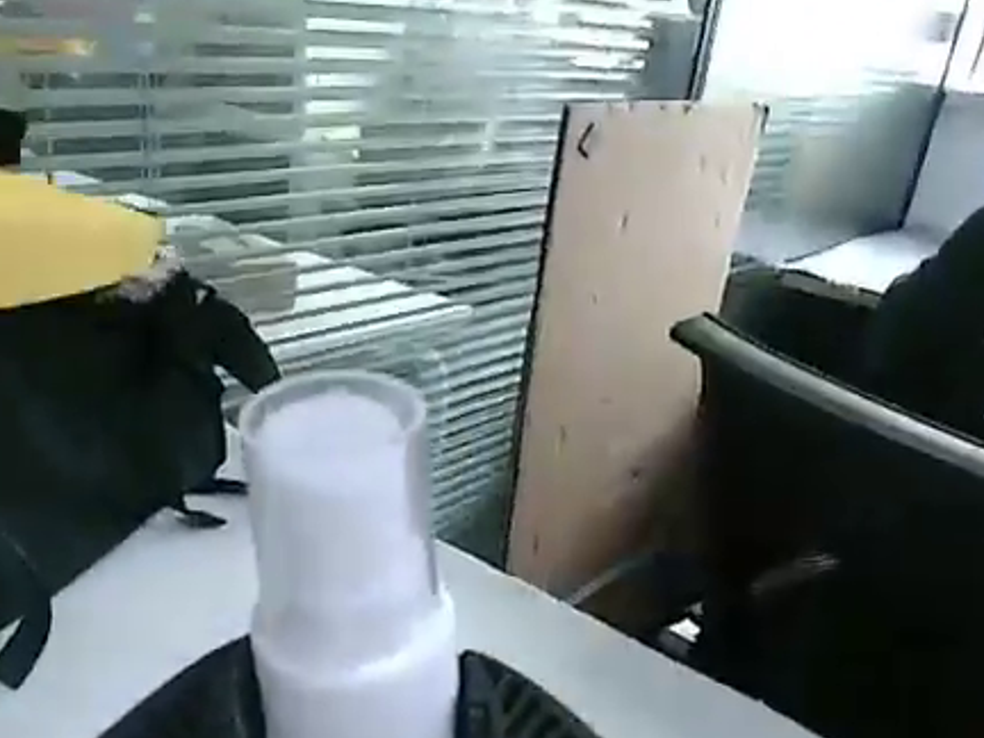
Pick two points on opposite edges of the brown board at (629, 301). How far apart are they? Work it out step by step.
True span ≈ 59.6 cm
Endpoints: (578, 587), (666, 103)
Apparent span = √((666 − 578)² + (587 − 103)²) = 492 px
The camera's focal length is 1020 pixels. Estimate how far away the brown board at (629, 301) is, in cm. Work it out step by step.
Depth = focal length × true span / apparent span = 1020 × 59.6 / 492 = 123.6 cm
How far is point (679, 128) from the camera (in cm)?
114.5
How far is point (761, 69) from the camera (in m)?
1.271
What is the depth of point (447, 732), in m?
0.132
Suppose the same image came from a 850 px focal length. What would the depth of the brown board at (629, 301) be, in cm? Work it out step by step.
Depth = focal length × true span / apparent span = 850 × 59.6 / 492 = 103.0 cm
